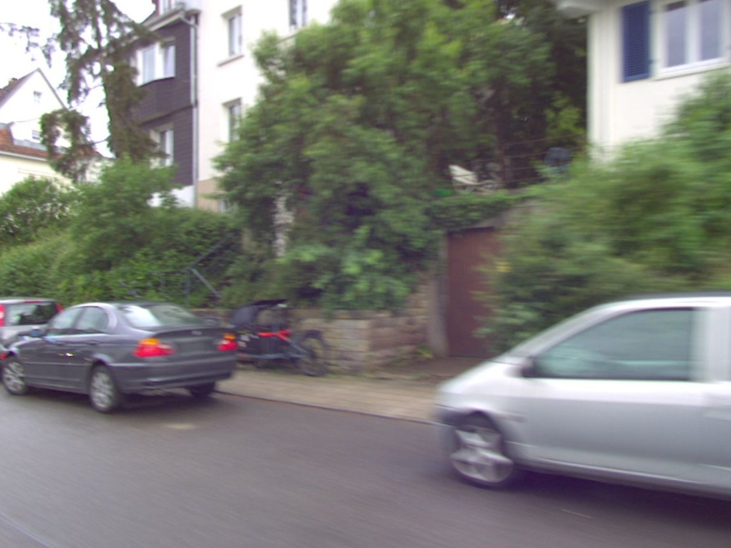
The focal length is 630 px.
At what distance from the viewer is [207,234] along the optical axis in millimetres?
17008

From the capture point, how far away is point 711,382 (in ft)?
12.1

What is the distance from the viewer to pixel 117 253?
1518cm

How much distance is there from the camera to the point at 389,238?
1139 centimetres

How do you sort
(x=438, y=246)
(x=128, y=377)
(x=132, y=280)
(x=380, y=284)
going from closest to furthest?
(x=128, y=377) < (x=380, y=284) < (x=438, y=246) < (x=132, y=280)

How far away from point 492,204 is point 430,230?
1.33 metres

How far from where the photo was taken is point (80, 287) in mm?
16058

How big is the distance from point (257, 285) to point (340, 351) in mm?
4625

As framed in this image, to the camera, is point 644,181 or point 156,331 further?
point 644,181

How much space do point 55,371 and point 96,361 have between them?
94 centimetres

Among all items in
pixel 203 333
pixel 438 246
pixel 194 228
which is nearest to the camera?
pixel 203 333

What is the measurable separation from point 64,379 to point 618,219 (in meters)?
7.77

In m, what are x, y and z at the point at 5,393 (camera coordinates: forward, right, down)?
(9.70, -5.65, 1.82)

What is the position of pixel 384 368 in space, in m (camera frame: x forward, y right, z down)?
(10.46, 0.30, 1.54)

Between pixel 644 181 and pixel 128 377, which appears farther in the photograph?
pixel 644 181

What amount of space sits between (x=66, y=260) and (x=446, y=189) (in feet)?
32.1

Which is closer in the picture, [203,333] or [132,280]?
[203,333]

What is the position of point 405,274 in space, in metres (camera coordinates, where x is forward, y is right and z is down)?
(12.00, 0.75, 0.01)

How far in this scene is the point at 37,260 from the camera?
18339 mm

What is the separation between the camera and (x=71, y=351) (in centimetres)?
851

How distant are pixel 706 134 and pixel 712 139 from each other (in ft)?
1.19

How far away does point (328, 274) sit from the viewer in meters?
10.5

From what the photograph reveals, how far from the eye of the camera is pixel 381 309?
10733 millimetres
